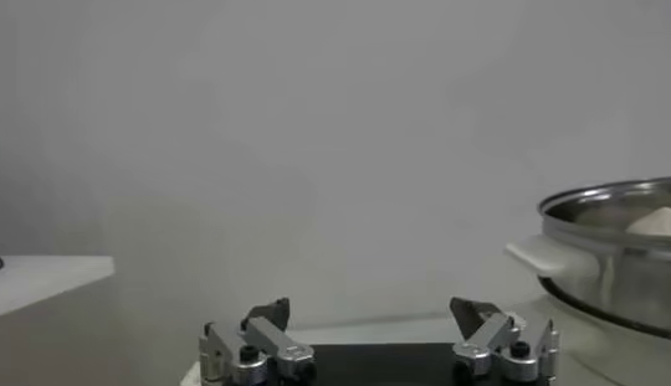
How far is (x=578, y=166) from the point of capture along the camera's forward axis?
650 mm

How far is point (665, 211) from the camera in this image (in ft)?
1.344

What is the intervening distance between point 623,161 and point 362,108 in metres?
0.428

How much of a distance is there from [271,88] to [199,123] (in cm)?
13.8

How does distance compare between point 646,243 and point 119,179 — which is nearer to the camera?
point 646,243

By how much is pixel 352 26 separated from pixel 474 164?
0.969 ft

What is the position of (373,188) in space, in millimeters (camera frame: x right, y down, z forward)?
(64, -8, 690)

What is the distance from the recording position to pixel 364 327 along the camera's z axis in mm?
702

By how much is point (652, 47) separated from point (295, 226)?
0.629 m

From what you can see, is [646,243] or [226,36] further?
[226,36]

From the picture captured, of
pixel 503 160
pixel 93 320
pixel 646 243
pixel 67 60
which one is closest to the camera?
pixel 646 243

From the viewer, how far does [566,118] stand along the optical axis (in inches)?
25.35

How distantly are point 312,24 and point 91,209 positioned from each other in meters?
0.510

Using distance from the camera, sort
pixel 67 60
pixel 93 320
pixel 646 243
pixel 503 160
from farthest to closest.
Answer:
1. pixel 93 320
2. pixel 67 60
3. pixel 503 160
4. pixel 646 243

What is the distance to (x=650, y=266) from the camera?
0.911 ft

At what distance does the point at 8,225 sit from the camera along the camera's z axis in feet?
2.527

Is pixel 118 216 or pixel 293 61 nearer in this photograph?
pixel 293 61

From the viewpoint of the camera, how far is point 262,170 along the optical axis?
70.6 centimetres

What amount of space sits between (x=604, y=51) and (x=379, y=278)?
0.506 meters

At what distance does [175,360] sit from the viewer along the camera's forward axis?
2.527 feet

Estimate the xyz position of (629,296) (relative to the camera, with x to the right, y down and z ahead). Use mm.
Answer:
(218, 76, 292)

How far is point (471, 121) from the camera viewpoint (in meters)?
0.660

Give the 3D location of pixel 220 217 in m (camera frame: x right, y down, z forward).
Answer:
(-0.201, 0.044, 0.725)
